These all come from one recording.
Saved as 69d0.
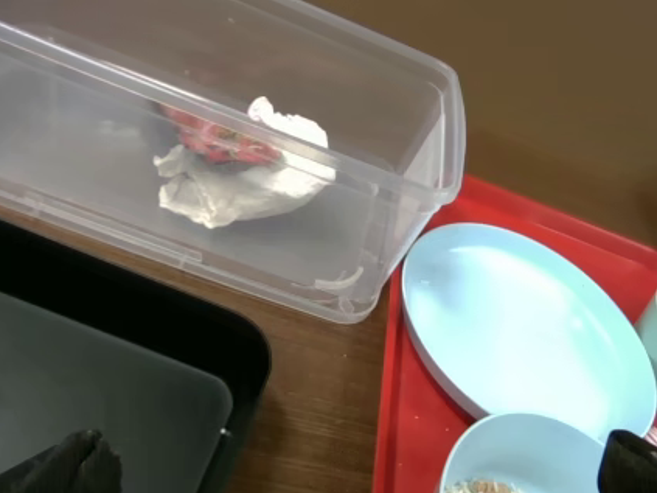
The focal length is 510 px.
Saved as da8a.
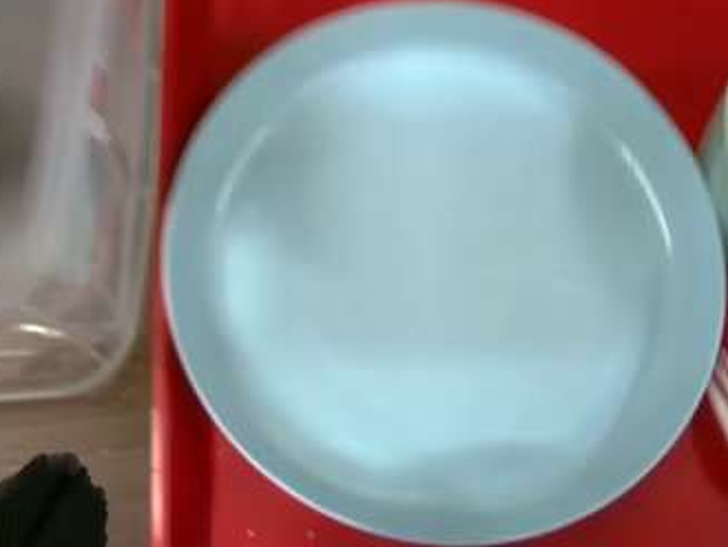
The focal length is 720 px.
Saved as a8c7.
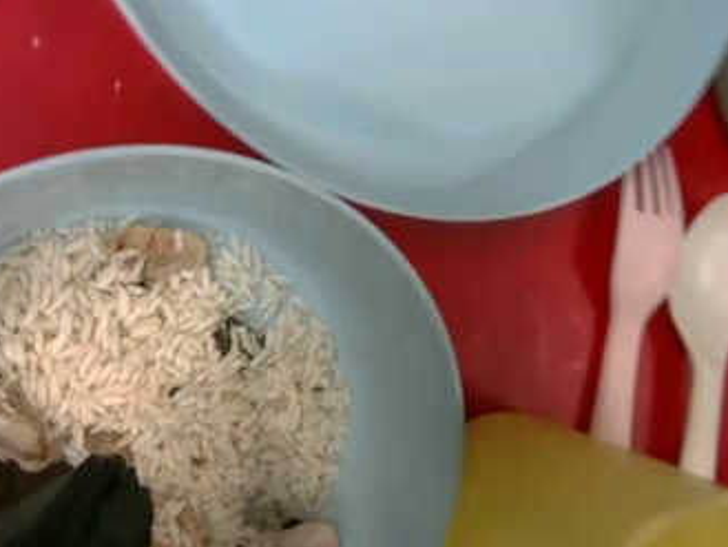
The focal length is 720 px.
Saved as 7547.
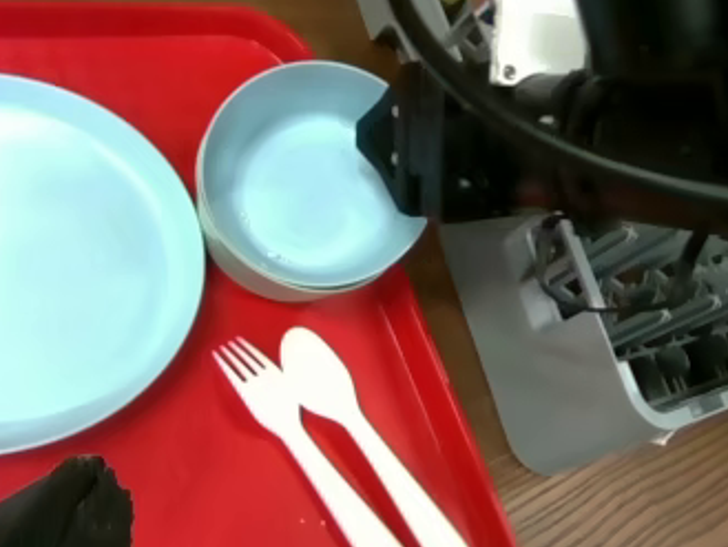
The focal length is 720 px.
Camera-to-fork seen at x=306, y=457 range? Around 361 mm.
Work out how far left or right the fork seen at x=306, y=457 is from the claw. 70 mm left.
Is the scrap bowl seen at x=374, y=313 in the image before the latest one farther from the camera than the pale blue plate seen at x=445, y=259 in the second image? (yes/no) No.
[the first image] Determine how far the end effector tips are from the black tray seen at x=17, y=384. Around 193 mm.
